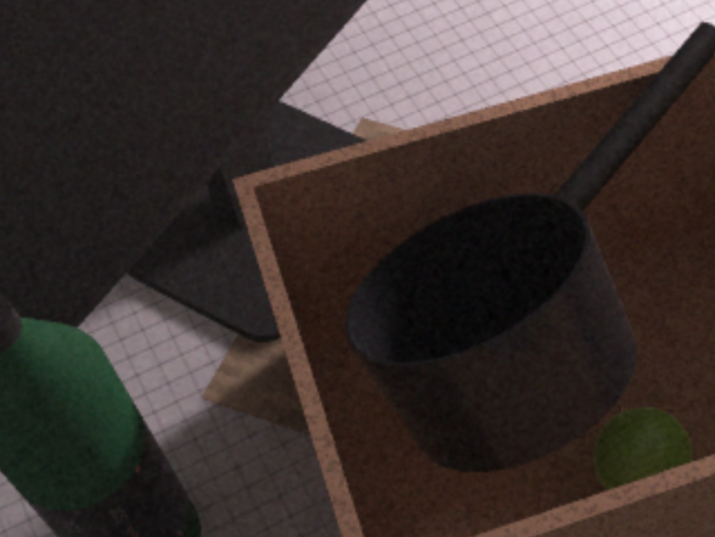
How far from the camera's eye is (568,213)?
0.777 m

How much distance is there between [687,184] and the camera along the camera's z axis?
36.95 inches

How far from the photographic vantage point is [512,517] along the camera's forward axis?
0.877 m

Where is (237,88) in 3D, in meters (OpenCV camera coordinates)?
(-0.088, -0.136, 0.934)

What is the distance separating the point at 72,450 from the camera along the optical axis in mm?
705

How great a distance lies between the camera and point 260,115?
0.978 m

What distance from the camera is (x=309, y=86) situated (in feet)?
3.769

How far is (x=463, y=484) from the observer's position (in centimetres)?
89.7

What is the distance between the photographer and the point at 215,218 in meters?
1.058

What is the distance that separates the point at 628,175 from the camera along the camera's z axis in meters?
0.907
